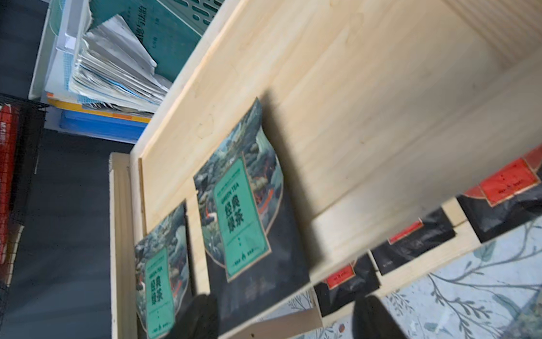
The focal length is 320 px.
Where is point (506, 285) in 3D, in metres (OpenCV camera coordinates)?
(0.188, 0.084, 0.262)

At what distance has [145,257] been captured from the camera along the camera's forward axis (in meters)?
0.26

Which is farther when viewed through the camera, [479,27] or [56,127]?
[56,127]

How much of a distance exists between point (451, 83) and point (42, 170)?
714mm

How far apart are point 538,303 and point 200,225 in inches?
9.96

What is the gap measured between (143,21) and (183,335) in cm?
39.0

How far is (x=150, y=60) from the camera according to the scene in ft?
1.27

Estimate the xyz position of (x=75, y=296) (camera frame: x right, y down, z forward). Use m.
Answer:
(-0.367, 0.217, 0.667)

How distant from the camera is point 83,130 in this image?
57.1 cm

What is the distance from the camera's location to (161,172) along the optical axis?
0.891ft

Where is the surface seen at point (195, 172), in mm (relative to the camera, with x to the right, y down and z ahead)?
(-51, 0, 225)

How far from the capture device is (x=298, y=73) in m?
0.16

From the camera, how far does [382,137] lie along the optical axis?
11.9 cm

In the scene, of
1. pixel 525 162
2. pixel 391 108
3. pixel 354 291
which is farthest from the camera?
pixel 354 291

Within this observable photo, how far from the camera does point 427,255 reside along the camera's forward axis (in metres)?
0.28

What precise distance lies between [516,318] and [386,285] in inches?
3.94

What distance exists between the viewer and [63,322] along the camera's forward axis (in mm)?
657

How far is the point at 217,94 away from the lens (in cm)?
21.6

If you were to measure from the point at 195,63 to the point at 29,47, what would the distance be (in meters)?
0.55

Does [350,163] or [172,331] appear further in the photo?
[350,163]

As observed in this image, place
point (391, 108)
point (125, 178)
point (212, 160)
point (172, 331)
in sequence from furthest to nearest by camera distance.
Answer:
1. point (125, 178)
2. point (212, 160)
3. point (391, 108)
4. point (172, 331)

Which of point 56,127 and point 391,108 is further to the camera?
point 56,127

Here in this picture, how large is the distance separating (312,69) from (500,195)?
0.19 m
